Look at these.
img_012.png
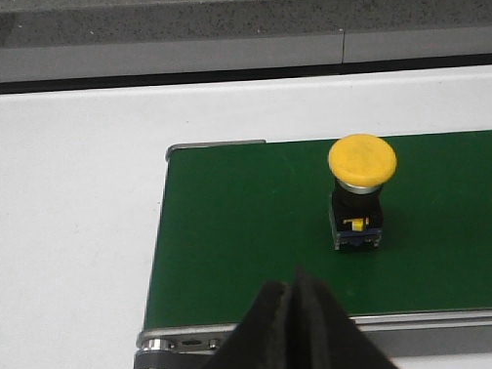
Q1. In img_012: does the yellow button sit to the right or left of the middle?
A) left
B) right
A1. B

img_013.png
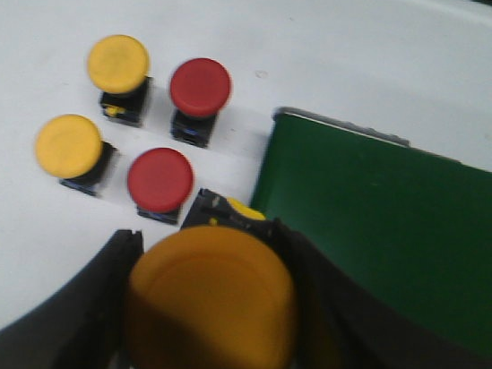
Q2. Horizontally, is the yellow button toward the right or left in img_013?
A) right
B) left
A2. B

